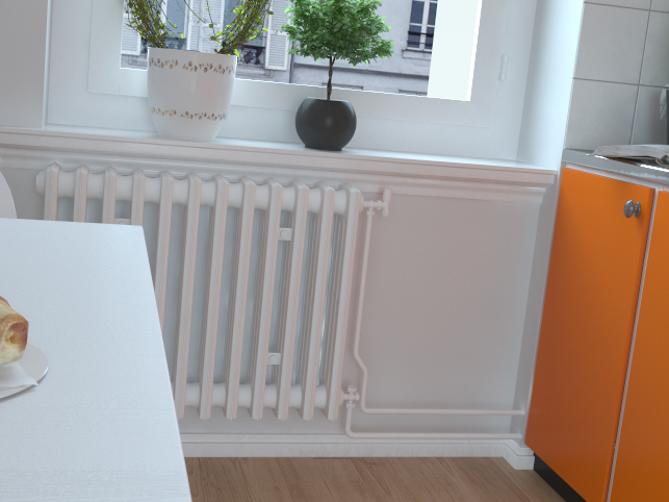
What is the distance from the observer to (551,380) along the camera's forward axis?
92.8 inches

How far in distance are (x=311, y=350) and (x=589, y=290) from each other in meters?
0.68

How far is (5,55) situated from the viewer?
2083mm

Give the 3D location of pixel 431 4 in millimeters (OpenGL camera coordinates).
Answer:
(259, 660, -2461)

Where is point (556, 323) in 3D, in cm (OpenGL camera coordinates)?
(56, -18, -235)

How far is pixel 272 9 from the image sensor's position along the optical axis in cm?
237

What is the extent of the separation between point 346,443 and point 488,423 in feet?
1.34

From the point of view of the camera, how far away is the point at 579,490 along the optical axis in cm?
220

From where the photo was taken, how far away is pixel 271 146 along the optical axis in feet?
7.41

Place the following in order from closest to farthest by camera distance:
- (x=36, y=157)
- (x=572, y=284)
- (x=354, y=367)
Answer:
(x=36, y=157) < (x=572, y=284) < (x=354, y=367)

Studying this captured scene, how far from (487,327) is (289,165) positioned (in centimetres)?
72

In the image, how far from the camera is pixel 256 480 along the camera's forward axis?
89.1 inches

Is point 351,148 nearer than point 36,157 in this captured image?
No

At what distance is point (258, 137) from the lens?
2438 mm

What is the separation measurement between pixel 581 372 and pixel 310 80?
3.31 ft

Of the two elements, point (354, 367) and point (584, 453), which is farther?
point (354, 367)

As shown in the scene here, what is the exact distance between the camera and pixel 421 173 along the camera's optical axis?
2.31 metres

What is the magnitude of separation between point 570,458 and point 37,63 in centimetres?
157

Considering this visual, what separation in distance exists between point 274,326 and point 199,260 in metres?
0.26

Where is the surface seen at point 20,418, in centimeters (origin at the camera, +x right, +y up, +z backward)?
(-18, -10, -53)

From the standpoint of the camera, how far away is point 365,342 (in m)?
2.43

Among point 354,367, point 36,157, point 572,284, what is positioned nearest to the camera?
point 36,157
